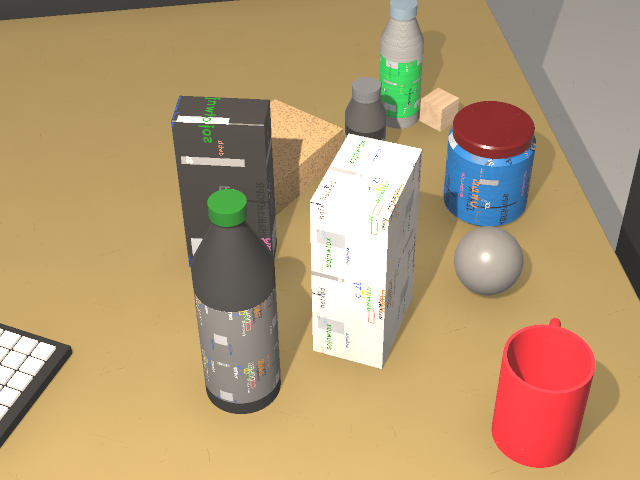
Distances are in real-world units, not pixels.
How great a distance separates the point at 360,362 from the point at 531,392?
0.634 ft

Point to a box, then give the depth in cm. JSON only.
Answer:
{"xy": [364, 248], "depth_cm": 89.7}

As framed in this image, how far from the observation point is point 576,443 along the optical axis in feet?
3.012

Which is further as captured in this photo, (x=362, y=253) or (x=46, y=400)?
(x=46, y=400)

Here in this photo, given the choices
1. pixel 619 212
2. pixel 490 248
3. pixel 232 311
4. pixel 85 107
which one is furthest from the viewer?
pixel 619 212

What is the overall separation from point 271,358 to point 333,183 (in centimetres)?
16.0

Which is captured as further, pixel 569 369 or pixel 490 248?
pixel 490 248

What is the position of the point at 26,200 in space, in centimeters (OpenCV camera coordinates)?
(-31.7, -4.3, 117.1)

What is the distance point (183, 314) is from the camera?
1044 millimetres

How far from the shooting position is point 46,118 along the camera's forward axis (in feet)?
4.204

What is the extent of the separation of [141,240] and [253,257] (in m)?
0.302

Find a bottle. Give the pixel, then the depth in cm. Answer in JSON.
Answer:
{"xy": [236, 309], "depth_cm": 86.4}

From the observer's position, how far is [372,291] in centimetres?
92.7

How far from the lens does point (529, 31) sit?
285.7 cm

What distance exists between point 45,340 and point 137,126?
351 millimetres

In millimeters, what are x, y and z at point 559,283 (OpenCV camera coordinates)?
(236, 43, 1070)

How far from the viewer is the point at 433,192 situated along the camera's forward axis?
3.852 ft

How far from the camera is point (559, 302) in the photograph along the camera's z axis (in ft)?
3.446

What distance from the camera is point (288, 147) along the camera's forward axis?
1.166m
